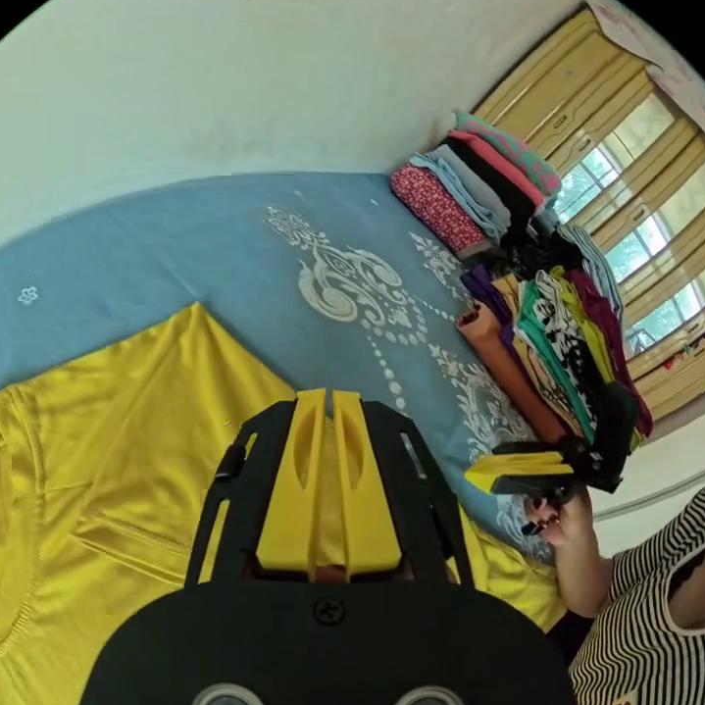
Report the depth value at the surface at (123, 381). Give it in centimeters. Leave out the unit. 22
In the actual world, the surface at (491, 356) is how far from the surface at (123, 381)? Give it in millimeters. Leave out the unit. 656
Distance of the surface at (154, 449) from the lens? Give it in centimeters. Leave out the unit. 20
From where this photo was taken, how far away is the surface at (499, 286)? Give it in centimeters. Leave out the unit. 78
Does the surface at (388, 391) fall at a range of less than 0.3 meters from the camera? no
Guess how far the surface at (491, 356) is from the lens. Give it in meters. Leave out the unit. 0.59
